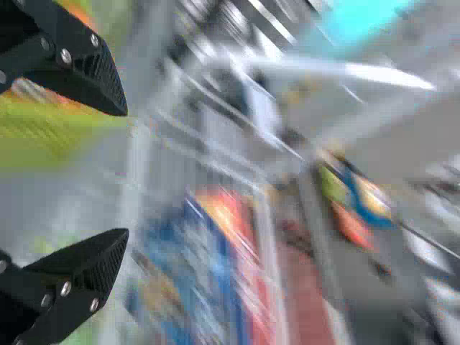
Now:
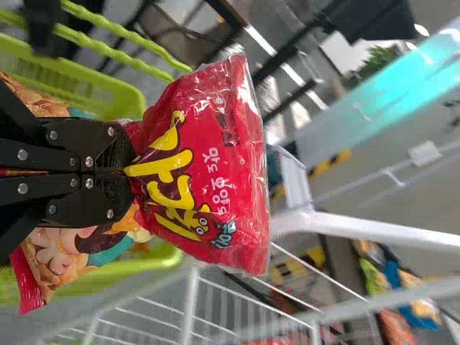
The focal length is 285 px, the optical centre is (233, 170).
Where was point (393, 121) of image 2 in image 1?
[354, 41]
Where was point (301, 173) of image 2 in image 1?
[268, 101]
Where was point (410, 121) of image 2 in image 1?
[370, 39]
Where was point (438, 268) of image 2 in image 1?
[393, 177]
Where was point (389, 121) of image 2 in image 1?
[350, 41]
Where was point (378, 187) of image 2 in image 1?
[339, 106]
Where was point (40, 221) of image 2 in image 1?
on the gripper
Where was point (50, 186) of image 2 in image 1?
on the gripper
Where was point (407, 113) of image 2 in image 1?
[367, 31]
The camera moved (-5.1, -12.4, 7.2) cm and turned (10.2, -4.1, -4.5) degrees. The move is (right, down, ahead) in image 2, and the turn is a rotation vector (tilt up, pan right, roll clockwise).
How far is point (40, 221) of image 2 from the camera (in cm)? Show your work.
Match in image 1: it moves with the camera, so can't triangulate
Estimated depth ~ 11.5 cm
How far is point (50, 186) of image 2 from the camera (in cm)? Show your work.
Match in image 1: it moves with the camera, so can't triangulate
Estimated depth ~ 10.9 cm
